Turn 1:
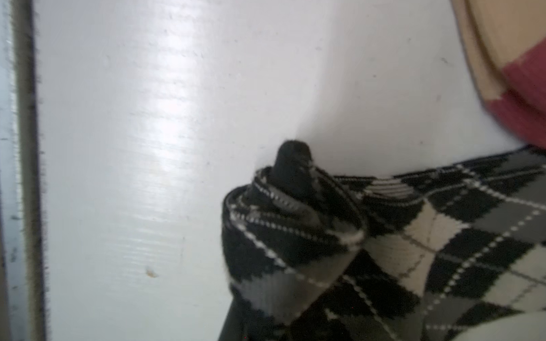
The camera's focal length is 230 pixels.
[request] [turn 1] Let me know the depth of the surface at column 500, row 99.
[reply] 9.4 centimetres
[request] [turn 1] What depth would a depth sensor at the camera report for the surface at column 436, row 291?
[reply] 10.9 centimetres
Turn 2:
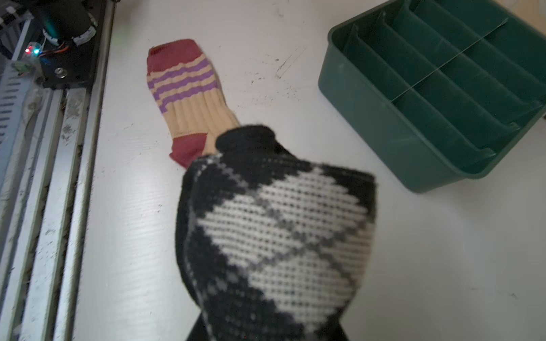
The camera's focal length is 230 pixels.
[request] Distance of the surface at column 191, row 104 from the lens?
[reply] 31.4 centimetres
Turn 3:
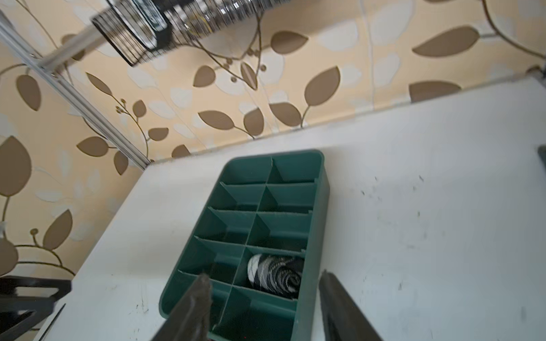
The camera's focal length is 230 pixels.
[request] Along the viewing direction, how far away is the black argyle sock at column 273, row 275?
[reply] 34.2 centimetres
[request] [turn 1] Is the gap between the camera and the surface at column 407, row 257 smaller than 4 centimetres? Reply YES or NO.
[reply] NO
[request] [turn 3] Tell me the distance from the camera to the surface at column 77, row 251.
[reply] 70.9 centimetres
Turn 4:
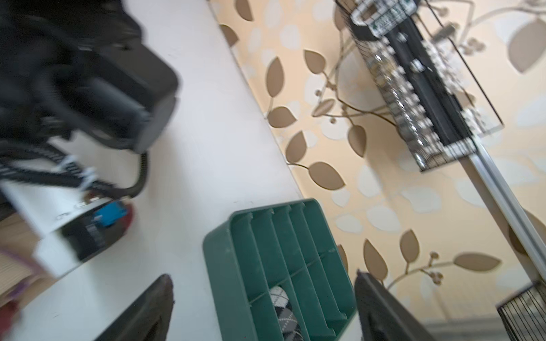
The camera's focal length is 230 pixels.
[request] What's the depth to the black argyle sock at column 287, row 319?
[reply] 36.6 centimetres
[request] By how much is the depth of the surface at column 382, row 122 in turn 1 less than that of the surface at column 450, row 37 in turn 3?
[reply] 34.4 centimetres
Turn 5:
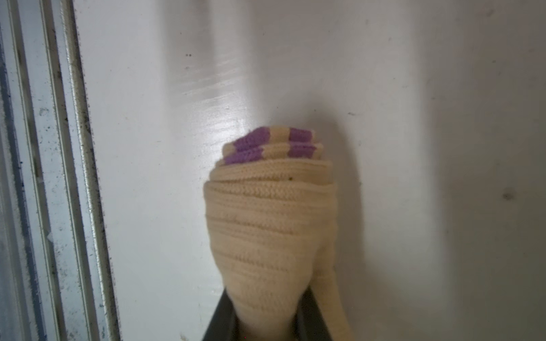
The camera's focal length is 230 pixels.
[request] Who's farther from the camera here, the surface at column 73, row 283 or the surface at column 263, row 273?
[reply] The surface at column 73, row 283
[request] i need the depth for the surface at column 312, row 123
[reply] 11.5 centimetres
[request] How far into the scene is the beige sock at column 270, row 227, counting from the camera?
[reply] 7.1 centimetres
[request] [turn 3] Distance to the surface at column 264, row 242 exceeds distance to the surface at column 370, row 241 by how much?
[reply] 6.9 centimetres
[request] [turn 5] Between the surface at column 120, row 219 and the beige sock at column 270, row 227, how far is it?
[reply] 12.6 centimetres
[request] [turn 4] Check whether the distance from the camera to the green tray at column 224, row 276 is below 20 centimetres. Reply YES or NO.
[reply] NO
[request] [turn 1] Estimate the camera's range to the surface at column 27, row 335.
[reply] 11.2 centimetres
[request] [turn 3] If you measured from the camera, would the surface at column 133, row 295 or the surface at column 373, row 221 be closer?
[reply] The surface at column 373, row 221
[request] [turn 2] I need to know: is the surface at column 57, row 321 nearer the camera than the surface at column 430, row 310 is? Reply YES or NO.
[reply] YES
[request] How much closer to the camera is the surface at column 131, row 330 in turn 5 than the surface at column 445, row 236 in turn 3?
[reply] 18.9 centimetres
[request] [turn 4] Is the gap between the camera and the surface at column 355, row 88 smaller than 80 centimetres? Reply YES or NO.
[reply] YES
